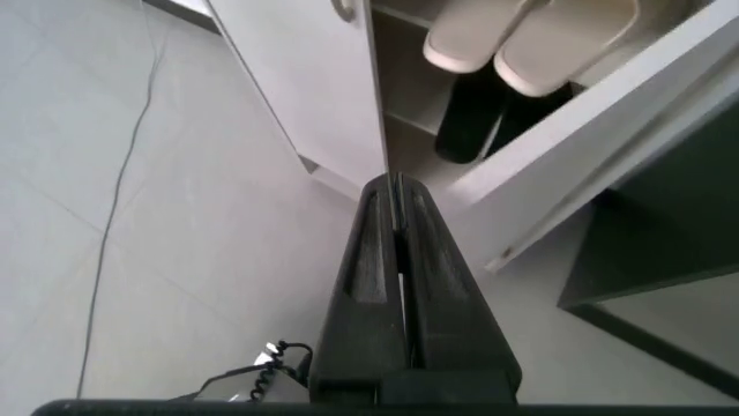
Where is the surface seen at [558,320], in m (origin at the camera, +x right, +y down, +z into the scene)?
(0.461, 0.277, 0.898)

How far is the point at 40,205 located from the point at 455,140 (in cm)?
137.8

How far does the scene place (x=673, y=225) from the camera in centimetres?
56.9

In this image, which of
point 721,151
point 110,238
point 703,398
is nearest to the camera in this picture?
point 721,151

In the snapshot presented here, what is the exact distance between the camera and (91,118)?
4.283ft

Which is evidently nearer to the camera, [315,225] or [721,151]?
[721,151]

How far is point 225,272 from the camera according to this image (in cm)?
106.4

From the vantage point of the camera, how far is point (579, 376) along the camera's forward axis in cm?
86.1

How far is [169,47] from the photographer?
132.0cm

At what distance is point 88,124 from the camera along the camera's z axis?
4.269 feet

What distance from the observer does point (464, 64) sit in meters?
0.417

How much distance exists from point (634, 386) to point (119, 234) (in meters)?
1.440

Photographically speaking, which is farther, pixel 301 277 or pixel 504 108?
pixel 301 277

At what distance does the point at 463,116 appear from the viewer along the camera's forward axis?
649 millimetres

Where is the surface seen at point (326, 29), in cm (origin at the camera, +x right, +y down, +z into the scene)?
(-3.9, -17.3, 37.1)

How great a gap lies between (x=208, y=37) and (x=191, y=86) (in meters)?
0.186

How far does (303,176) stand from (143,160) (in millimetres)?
552

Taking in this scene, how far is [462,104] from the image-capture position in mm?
653

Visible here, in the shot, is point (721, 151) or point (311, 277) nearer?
point (721, 151)

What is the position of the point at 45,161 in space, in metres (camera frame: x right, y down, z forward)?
(-1.104, -0.151, 1.293)

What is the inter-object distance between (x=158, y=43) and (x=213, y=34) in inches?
8.46

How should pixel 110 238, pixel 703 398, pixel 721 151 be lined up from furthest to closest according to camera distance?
pixel 110 238 → pixel 703 398 → pixel 721 151

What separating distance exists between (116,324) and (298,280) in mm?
559
